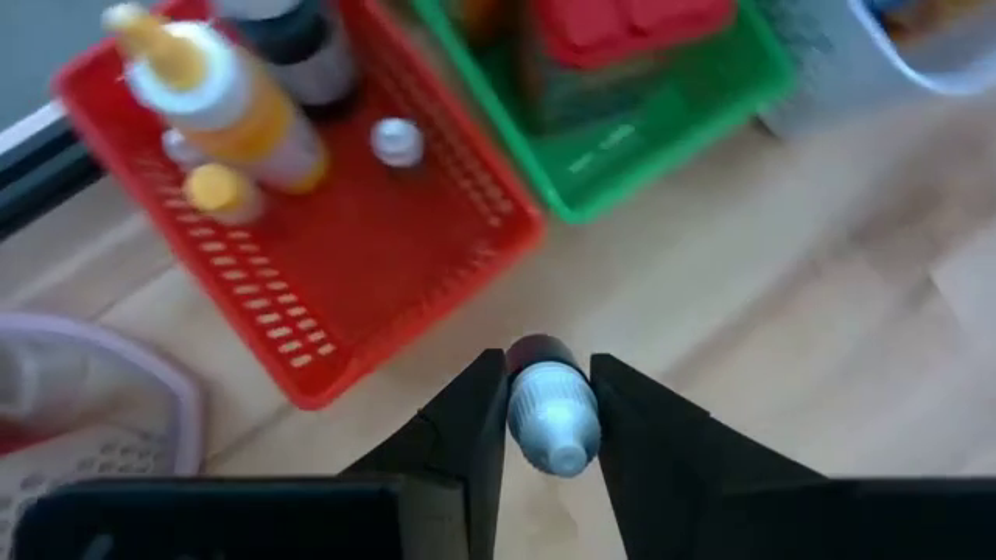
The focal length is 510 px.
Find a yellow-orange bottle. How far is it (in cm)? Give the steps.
Position in the image: (198, 80)
Edge pixels: (182, 133), (247, 55)
Apparent span = sqrt((247 - 182)**2 + (133 - 55)**2) = 102 px
Real span ~ 3.1 cm
Distance from the camera = focal length * real span / apparent span = 510 * 3.1 / 102 = 15.5 cm
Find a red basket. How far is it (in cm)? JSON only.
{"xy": [330, 280], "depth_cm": 23.6}
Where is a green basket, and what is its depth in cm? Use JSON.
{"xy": [585, 165], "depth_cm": 24.8}
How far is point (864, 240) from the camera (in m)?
0.259
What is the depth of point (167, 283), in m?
0.233
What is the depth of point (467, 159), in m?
0.206
